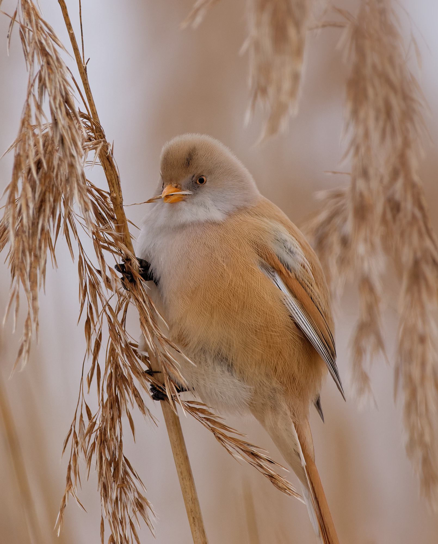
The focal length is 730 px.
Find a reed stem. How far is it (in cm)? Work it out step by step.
Location: (126, 240)
Endpoints: (62, 0), (203, 540)
Apparent size = √((203 - 62)² + (540 - 0)²) = 558 px
Physical size ≈ 16.3 cm
Depth = focal length · physical size / apparent size = 730 · 16.3 / 558 = 21.3 cm
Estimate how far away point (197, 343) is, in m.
0.24
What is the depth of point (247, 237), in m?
0.25
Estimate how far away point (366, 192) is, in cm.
24.8
